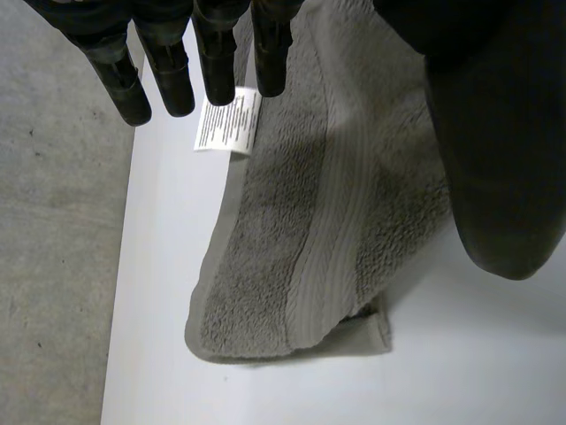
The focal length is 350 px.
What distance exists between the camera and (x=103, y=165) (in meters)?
0.659

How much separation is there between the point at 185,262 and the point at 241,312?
225 millimetres

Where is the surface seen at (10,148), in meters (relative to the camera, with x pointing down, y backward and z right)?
(-0.111, -0.568, -0.452)

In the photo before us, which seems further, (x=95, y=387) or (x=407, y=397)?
(x=95, y=387)

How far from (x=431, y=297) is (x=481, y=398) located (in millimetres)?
49

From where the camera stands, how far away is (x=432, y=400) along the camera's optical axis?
16.9 centimetres

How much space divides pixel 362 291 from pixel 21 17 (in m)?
0.797

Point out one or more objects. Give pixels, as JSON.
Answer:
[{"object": "label", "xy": [226, 125]}]

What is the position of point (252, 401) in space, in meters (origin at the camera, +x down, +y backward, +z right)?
(0.146, -0.270, -0.025)

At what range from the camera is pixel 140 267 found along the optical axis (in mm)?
538

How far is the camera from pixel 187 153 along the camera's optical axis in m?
0.475

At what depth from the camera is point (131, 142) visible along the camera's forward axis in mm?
709

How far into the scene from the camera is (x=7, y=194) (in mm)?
549

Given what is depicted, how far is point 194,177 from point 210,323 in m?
0.263

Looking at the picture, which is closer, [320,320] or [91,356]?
[320,320]

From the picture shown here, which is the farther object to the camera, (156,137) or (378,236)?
(156,137)

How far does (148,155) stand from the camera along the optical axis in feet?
2.031

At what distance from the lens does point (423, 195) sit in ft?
0.556
